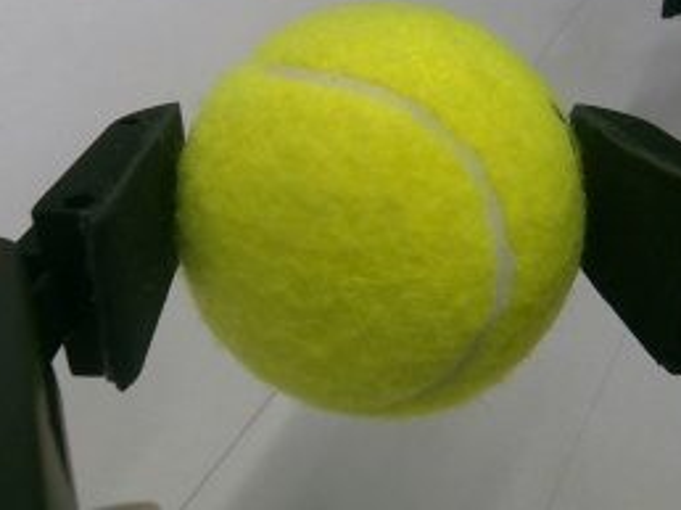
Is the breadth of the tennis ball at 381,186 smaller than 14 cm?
yep
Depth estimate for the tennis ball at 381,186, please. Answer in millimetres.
approximately 79 mm
